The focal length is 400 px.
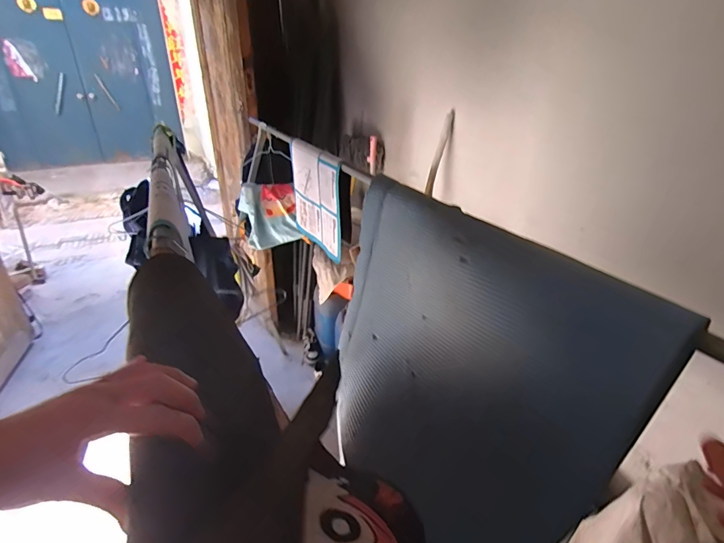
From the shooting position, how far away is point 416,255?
2.544 feet

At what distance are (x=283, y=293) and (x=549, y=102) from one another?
1.633m

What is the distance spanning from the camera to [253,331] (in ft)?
7.019

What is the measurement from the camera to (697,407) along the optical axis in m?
0.967

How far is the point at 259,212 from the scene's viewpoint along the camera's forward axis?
5.312 feet

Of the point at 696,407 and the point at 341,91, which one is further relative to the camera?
the point at 341,91

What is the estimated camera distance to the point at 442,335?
0.692m

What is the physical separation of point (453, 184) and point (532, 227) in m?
0.370

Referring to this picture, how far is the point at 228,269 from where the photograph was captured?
1.136m

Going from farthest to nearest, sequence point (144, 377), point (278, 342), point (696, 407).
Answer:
1. point (278, 342)
2. point (696, 407)
3. point (144, 377)

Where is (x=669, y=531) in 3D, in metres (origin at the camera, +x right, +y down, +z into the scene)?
(0.592, 0.500, 0.772)

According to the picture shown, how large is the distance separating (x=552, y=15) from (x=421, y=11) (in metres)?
0.615

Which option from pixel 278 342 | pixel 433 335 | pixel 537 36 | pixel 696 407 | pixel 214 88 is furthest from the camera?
pixel 278 342

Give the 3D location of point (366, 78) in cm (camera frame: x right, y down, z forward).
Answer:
(2.2, -98.7, 205.0)

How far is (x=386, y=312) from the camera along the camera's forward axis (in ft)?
2.773

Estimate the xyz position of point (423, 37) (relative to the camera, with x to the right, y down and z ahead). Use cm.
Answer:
(26.1, -98.9, 169.6)

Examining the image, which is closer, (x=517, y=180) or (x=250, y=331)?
(x=517, y=180)

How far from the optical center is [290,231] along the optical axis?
1.757m

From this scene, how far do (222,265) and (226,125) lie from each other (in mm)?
1235

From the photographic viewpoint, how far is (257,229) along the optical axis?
1.649 meters

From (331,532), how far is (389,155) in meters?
1.818

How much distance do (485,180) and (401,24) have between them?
86.8 cm

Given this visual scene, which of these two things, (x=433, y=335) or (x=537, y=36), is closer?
(x=433, y=335)
